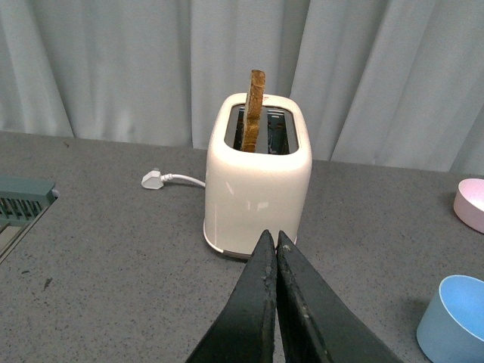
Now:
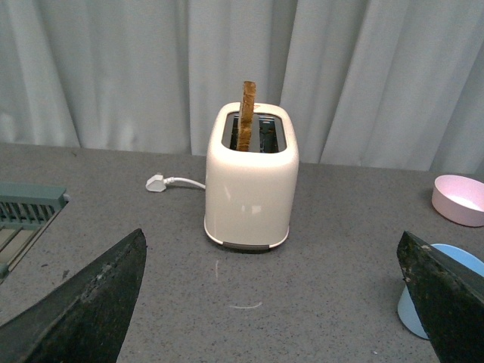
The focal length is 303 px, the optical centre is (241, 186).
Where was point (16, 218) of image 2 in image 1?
[2, 213]
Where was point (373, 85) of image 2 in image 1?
[395, 77]
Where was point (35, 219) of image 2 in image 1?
[22, 215]
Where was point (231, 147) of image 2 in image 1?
[235, 145]
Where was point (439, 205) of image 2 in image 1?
[462, 212]
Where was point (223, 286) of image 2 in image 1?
[222, 302]
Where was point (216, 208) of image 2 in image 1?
[217, 213]
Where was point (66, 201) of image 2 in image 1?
[55, 197]
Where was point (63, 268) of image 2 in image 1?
[46, 275]
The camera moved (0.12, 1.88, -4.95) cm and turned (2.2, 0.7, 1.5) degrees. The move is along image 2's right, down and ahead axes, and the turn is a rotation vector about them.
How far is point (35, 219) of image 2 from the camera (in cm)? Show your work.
Same point in image 1: (22, 215)
Lens distortion: small
Corrected for the turn = (22, 215) rotated by (-2.2, -0.7, -1.5) degrees = (16, 233)
Shift in x = 16 - 35 = -19 px
Pixels from centre = 16 - 241 = -225 px
Depth = (focal length × move right - pixels from centre × move ahead) / shift = (303 × 0.12 - (-225) × (-4.95)) / (-19) = (36.36 - 1113.75) / (-19) = -1077.39 / (-19) = 56.7 cm
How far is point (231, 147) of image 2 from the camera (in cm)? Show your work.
Same point in image 1: (235, 145)
Lens distortion: small
Corrected for the turn = (235, 145) rotated by (-2.2, -0.7, -1.5) degrees = (230, 157)
Shift in y = 157 - 147 = 10 px
Pixels from centre = 157 - 186 = -29 px
Depth = (focal length × move down - pixels from centre × move ahead) / shift = (303 × 1.88 - (-29) × (-4.95)) / 10 = (569.64 - 143.55) / 10 = 426.09 / 10 = 42.6 cm
